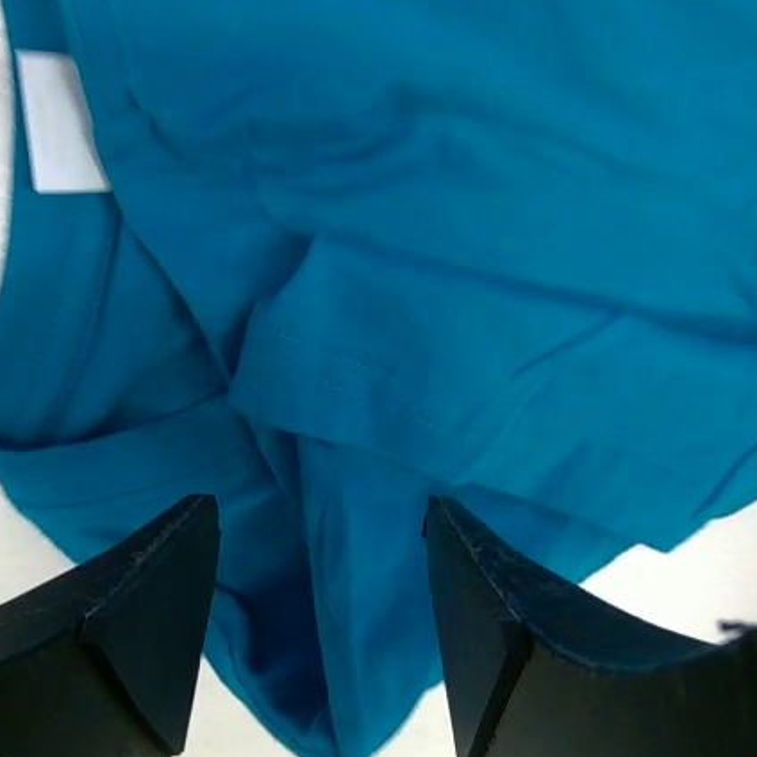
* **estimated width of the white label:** 1.3 cm.
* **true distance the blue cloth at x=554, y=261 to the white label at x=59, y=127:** 12.6 cm.
